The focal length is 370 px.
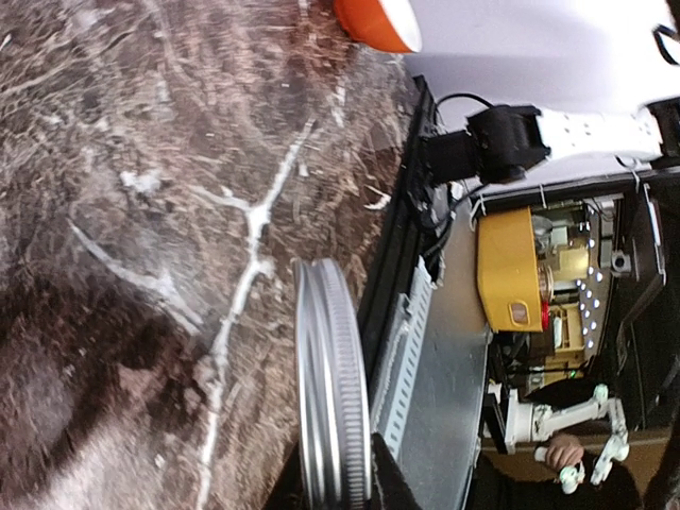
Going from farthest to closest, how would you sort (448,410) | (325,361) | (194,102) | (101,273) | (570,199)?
(570,199) → (448,410) → (194,102) → (101,273) → (325,361)

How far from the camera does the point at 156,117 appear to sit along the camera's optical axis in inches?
5.55

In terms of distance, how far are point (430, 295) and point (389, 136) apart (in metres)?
0.185

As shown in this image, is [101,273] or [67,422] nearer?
[67,422]

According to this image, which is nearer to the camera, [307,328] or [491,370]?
[307,328]

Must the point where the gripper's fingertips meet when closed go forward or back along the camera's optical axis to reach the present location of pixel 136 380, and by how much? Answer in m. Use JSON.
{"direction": "forward", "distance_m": 0.029}

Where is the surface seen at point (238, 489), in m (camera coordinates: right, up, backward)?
(-0.046, -0.115, -0.151)

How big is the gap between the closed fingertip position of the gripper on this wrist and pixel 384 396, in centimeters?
20.5

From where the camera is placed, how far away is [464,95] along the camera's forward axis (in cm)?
55.6

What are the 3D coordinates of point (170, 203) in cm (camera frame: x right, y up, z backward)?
(-6.9, 2.3, -14.5)

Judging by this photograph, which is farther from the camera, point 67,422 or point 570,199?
point 570,199

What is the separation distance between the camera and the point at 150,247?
0.443ft

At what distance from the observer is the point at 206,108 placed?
0.166 meters

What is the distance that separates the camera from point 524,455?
825mm

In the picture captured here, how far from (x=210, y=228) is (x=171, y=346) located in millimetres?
57

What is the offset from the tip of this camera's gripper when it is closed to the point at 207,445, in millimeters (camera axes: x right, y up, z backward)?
(-58, -31, -50)

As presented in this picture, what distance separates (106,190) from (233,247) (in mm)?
69

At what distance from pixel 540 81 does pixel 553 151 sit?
0.836 feet

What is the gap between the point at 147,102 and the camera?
0.137 metres

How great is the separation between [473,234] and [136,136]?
0.660 meters

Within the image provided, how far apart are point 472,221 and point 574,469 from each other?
0.677 m

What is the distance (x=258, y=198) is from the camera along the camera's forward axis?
19.4cm

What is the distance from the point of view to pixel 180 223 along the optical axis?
0.149m

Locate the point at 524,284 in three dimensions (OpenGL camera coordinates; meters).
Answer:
(0.345, -0.049, -0.589)

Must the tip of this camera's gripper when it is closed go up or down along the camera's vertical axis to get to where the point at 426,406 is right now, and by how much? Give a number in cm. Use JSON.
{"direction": "down", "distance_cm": 10.8}

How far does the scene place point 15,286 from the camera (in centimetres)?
8.7

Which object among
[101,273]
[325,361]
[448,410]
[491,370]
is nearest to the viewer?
[325,361]
